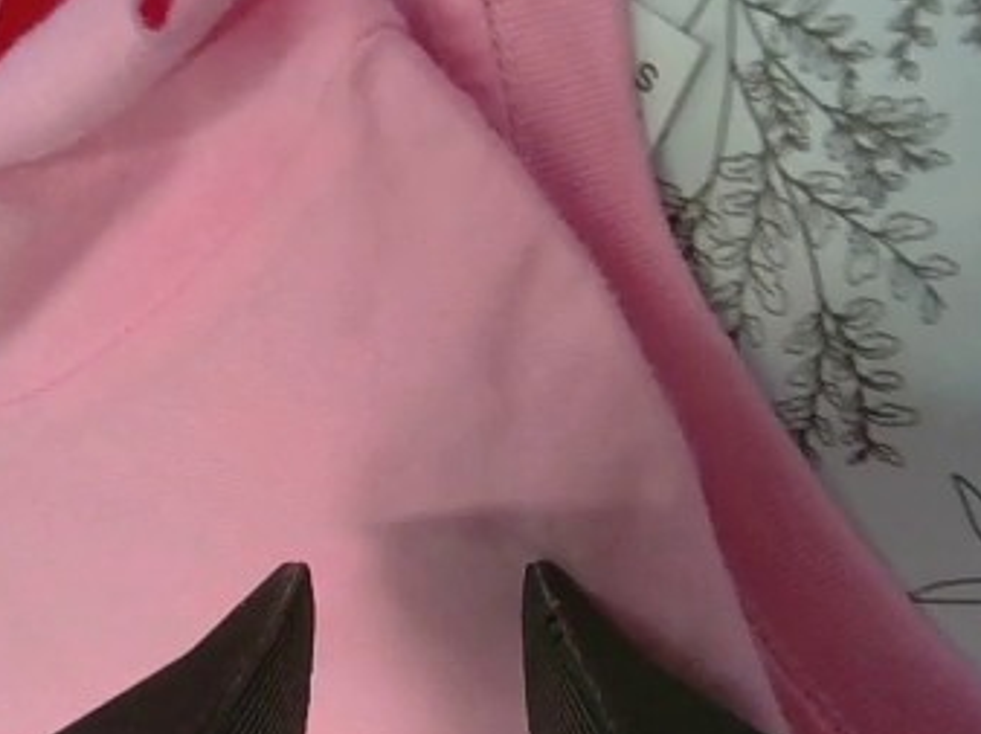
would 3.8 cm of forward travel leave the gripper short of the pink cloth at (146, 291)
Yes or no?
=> Yes.
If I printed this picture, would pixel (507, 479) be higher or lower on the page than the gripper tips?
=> Higher.
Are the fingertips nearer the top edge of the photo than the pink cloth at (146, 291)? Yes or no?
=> No.
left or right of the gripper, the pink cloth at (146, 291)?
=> Left.
